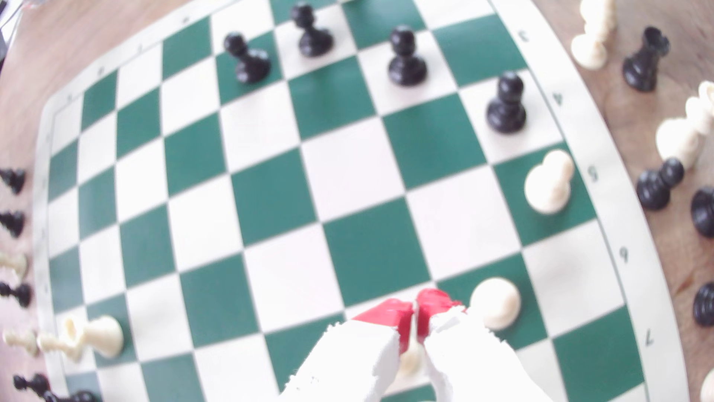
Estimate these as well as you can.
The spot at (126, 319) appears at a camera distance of 0.19 m.
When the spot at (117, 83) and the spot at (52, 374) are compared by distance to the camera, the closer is the spot at (52, 374).
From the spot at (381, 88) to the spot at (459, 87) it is 0.04 m.
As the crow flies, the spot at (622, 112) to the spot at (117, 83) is 0.29 m.
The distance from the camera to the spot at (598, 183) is 0.17 m.
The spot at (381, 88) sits 0.20 m from the camera.
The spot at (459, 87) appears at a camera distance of 0.19 m.
